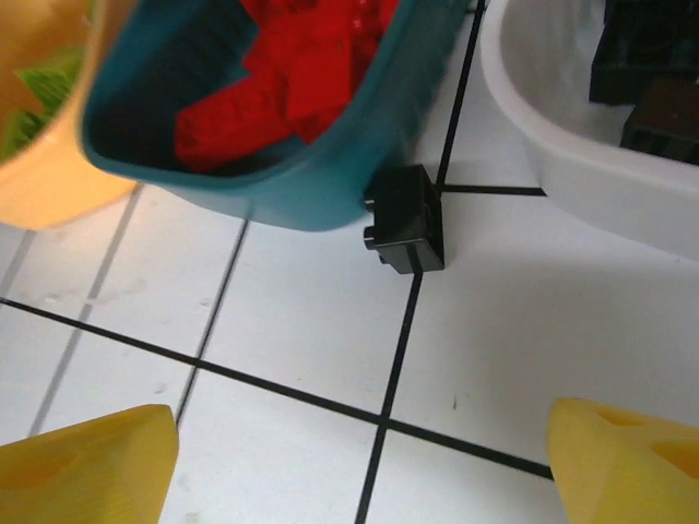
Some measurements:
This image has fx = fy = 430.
[request] Tell me if the tool tip is pointed at the white tray at [578, 164] with no more than 0.038 m of miss. Reply YES or NO.
[reply] NO
[request] Would moving the gripper 0.02 m in its pointing direction leave it still before the white tray at [578, 164]? Reply YES or NO.
[reply] YES
